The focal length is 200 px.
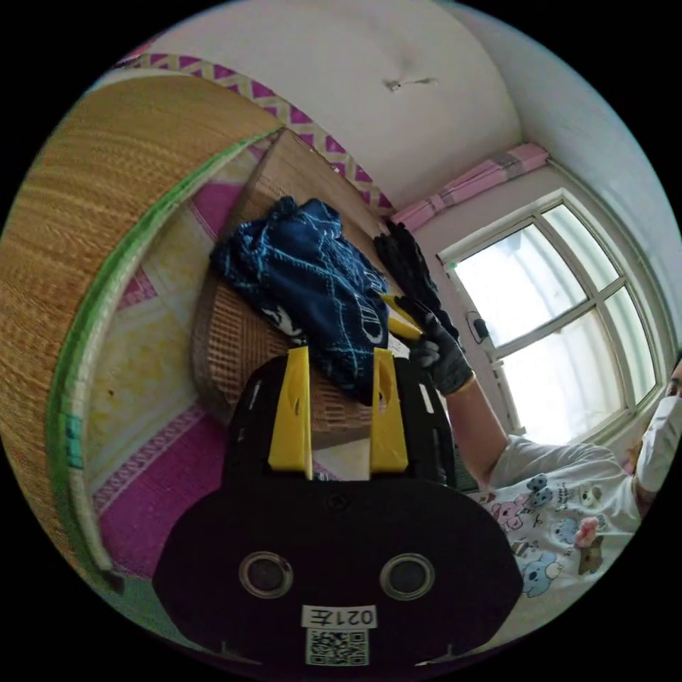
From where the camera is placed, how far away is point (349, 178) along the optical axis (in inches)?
58.27

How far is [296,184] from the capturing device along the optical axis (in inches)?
17.21

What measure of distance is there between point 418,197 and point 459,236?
680 mm

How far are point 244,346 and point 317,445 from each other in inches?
4.41

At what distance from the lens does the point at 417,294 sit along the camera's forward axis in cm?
79.7

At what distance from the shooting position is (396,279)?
775mm

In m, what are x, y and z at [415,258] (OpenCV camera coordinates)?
(0.275, -0.338, 0.705)

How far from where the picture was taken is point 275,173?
14.17 inches

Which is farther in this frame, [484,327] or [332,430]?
[484,327]

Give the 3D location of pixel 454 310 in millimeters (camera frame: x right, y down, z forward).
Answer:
(885, -287, 1466)

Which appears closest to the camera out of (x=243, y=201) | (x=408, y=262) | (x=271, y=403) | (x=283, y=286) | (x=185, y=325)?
(x=271, y=403)

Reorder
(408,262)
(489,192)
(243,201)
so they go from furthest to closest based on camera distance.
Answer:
(489,192) > (408,262) > (243,201)

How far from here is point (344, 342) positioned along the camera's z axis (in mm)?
212

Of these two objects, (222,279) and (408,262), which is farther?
(408,262)

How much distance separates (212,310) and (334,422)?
0.526ft

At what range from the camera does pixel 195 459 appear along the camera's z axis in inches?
3.97

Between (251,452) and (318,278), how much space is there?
0.657 ft

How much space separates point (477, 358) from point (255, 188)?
1.59 m

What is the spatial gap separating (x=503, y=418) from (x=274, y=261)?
5.456 ft

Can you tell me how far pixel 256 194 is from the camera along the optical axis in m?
0.27

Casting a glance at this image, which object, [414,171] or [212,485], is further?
[414,171]

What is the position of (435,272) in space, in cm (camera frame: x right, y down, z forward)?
(80.1, -65.6, 160.5)

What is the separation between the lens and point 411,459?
0.204 ft
